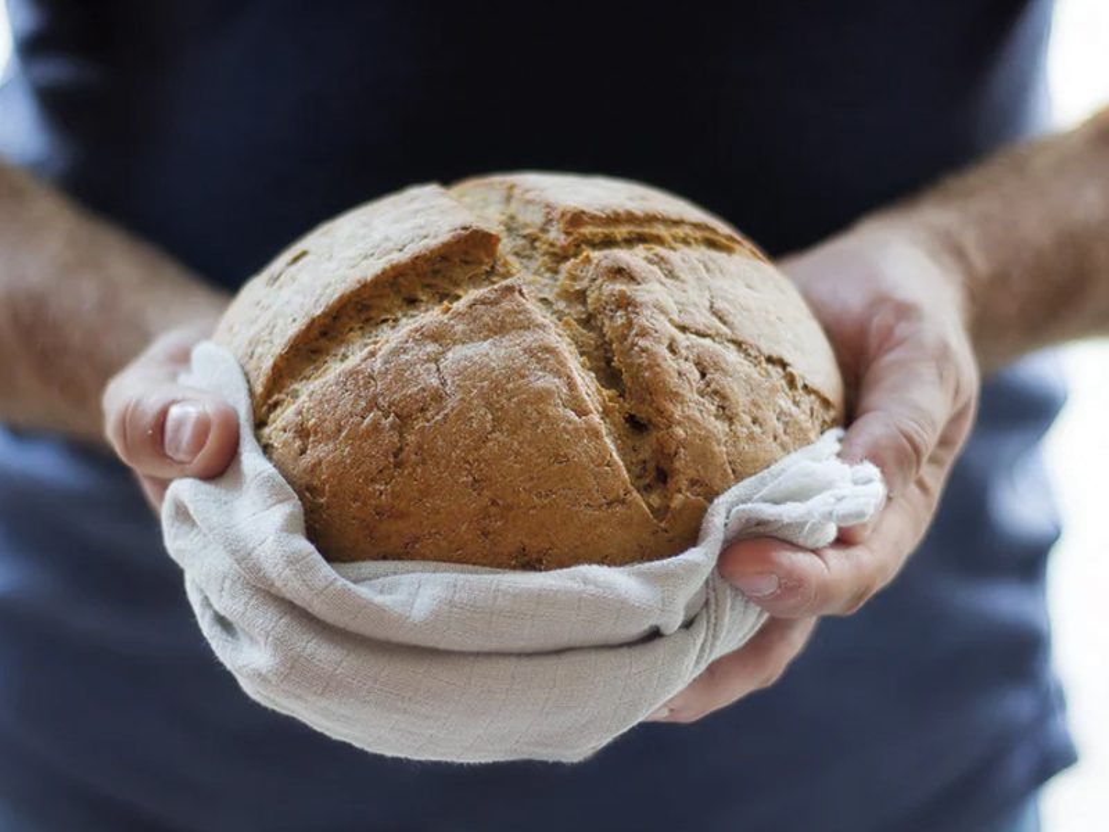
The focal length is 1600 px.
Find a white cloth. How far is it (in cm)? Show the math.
Pixel: (473, 616)
Endpoints: (196, 610), (878, 510)
Span in pixels = sqrt((878 - 196)^2 + (610 - 510)^2) = 689 px
Real span: about 21.5 cm
Distance from the camera = focal length * real span / span in pixels = 1600 * 21.5 / 689 = 49.9 cm
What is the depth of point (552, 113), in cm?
70.4
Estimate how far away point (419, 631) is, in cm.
48.9
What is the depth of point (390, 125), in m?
0.707
